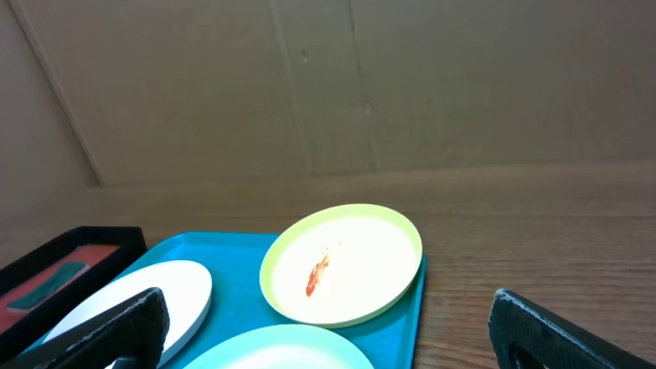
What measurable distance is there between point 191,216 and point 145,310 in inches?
23.84

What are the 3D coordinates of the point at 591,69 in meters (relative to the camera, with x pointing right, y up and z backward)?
(0.376, 0.164, -0.476)

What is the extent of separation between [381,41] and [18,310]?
25.60 inches

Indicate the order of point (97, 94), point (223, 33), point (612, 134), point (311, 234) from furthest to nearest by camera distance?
1. point (97, 94)
2. point (223, 33)
3. point (612, 134)
4. point (311, 234)

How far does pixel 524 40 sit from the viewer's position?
0.489 metres

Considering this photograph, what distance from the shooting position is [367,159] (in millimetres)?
660

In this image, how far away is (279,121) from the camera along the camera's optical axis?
2.268ft

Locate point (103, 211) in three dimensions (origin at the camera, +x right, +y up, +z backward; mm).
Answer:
(-522, -64, -775)

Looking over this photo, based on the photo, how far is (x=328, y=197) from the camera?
23.61 inches

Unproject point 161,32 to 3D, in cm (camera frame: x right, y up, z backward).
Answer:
(-34.9, 31.9, -69.7)

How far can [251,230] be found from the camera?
0.546 m

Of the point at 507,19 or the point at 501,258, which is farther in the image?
the point at 507,19

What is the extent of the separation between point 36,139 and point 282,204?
780 mm

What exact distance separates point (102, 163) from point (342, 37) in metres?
0.790

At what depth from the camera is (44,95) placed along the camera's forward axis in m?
0.910

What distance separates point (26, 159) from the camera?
0.880 meters

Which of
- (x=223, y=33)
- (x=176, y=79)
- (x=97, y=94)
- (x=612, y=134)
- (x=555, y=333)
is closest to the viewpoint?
(x=555, y=333)

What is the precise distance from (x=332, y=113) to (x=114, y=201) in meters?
0.596

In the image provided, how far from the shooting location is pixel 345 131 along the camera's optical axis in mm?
650

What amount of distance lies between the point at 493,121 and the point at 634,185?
7.94 inches

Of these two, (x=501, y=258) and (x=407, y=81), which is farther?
(x=407, y=81)

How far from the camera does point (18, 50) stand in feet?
2.810

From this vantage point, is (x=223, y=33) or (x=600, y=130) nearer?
(x=600, y=130)
